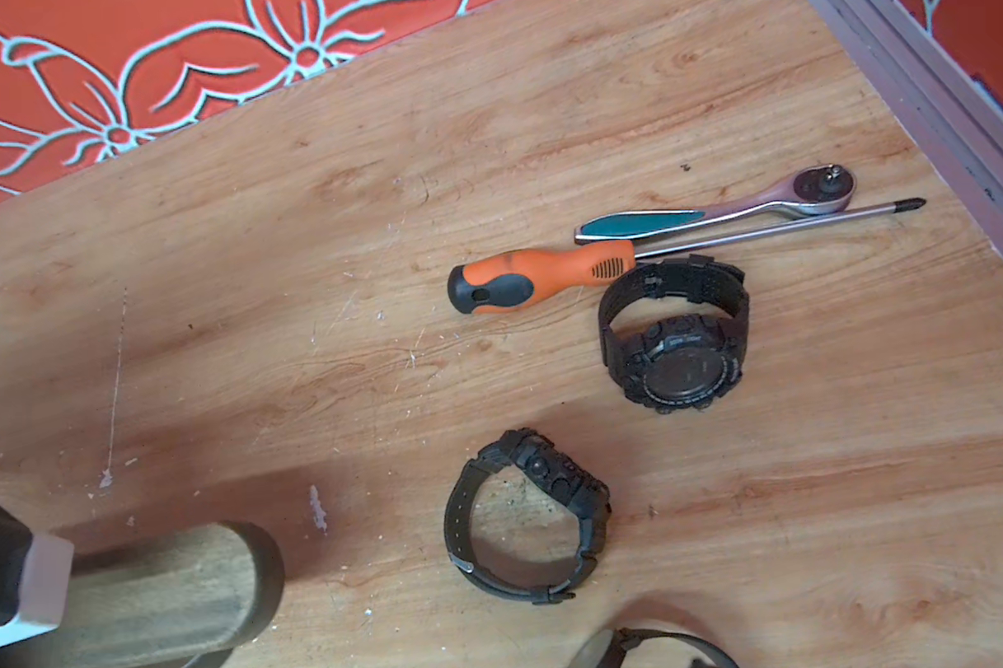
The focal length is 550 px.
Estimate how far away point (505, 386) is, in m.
0.328
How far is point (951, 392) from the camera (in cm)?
25.5
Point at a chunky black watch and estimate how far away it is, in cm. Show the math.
Position in the image: (520, 449)
Opposite edges: (460, 474), (591, 571)
Span in the image = sqrt((591 - 460)^2 + (571 - 474)^2) = 163 px
Physical span: about 7.9 cm
Depth = focal length * physical span / span in the image = 550 * 7.9 / 163 = 26.7 cm
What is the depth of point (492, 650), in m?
0.266
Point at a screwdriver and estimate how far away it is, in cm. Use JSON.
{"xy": [509, 281], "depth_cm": 32.5}
